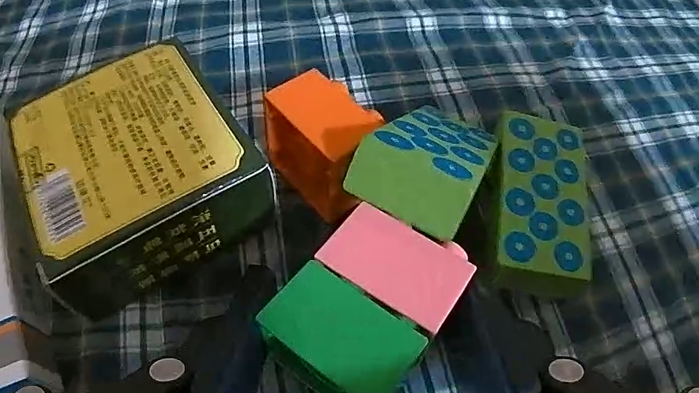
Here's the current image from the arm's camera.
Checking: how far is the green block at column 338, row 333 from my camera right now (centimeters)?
9.4 centimeters

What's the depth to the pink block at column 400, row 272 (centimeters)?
10.3 centimeters

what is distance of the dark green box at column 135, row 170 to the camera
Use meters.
0.115 meters

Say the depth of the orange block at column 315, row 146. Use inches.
5.0 inches

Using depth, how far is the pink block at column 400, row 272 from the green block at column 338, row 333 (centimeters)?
2.0 centimeters

